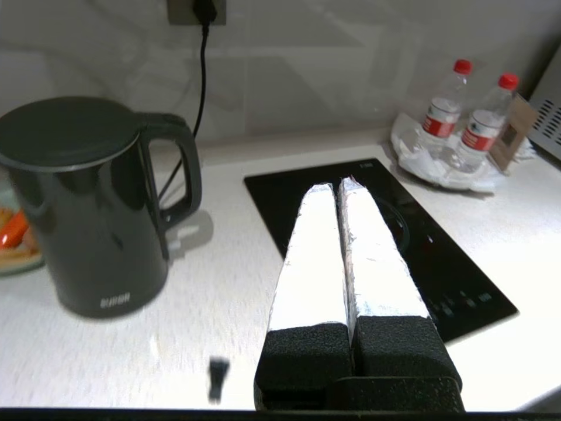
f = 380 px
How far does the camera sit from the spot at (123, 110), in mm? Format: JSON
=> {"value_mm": 418}
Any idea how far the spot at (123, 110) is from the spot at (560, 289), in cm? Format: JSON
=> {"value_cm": 71.3}
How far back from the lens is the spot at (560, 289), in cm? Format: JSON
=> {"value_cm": 61.1}
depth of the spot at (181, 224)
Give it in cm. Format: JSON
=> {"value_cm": 63.4}
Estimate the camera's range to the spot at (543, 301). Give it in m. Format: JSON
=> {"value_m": 0.589}
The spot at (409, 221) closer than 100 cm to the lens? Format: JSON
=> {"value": true}
